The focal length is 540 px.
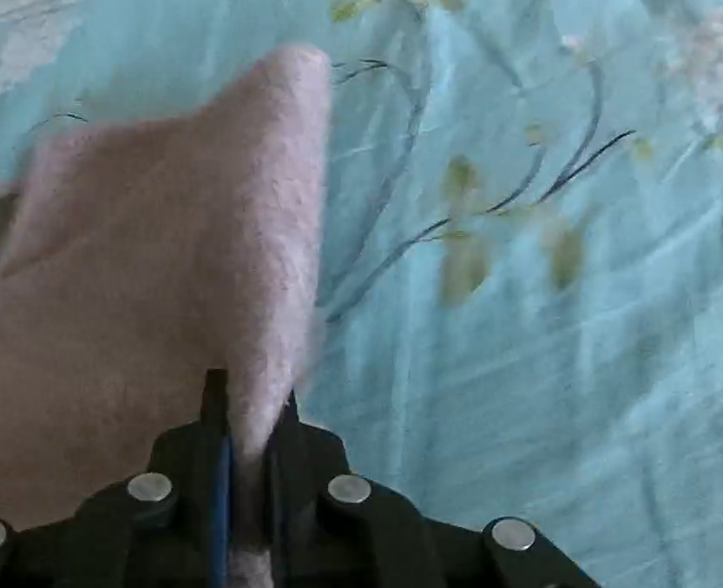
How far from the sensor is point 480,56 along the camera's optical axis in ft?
0.67

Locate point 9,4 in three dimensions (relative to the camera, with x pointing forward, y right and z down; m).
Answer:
(0.282, -0.247, -0.211)

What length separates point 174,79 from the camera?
24.7 centimetres

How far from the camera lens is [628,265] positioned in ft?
0.51

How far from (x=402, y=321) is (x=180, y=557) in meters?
0.11

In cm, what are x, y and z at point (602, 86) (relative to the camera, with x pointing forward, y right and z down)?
(18.4, 9.9, -7.7)

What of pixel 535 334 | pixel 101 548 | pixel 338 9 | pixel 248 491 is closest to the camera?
pixel 101 548

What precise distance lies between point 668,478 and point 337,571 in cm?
10.5

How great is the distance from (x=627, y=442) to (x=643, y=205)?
7.6 cm

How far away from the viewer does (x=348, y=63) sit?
8.65 inches

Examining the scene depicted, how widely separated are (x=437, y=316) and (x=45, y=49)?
0.30m

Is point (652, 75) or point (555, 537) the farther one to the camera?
point (652, 75)

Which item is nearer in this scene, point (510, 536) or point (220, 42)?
point (510, 536)

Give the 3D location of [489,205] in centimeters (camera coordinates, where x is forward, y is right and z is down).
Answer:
(17.6, 4.4, -2.9)

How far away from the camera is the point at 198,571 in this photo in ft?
0.22

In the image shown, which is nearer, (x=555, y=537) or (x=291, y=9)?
(x=555, y=537)

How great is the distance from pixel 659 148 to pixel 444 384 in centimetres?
11.4

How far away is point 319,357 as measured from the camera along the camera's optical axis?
0.560 ft

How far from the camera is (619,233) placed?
15.9 centimetres

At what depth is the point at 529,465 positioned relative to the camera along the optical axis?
0.14 m

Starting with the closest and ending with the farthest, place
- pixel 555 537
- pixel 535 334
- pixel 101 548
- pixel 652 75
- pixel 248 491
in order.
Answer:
pixel 101 548
pixel 248 491
pixel 555 537
pixel 535 334
pixel 652 75

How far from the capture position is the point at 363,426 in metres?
0.16

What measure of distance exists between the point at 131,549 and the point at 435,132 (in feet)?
0.57
